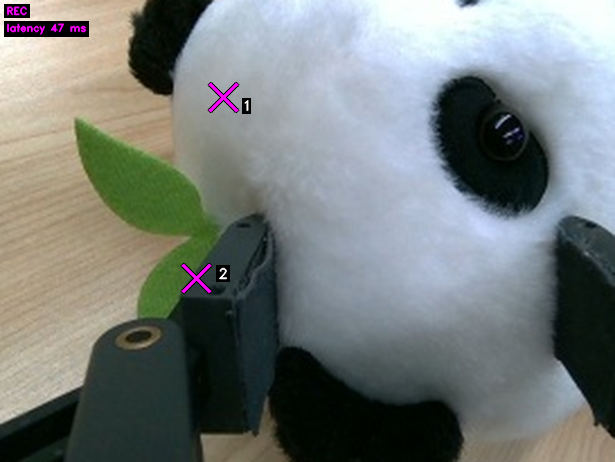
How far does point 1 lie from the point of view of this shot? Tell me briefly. From the lens, point 1 is about 11.8 cm away.
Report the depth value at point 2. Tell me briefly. Measured from the camera, point 2 is 7.7 cm away.
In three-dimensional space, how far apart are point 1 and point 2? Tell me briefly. Point 1 and point 2 are 5.6 cm apart.
